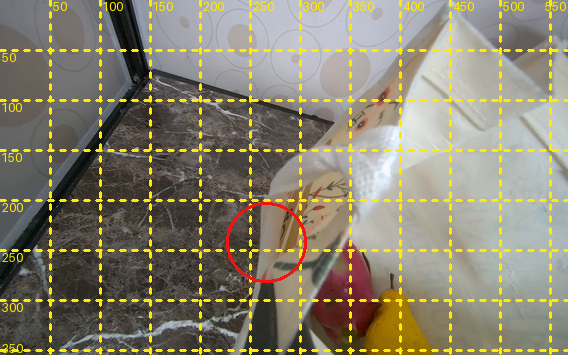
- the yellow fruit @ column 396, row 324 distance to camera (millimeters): 232
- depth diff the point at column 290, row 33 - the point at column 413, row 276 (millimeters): 128
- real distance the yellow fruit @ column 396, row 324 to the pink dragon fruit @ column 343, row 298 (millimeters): 58
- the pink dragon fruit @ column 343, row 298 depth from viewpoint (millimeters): 239
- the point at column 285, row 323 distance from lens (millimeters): 63
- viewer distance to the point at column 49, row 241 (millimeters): 252
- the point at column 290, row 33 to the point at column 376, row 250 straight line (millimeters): 385
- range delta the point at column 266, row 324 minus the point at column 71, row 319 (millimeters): -158
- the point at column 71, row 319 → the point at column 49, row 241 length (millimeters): 95
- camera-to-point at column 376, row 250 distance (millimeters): 309
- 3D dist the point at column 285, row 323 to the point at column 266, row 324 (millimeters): 8
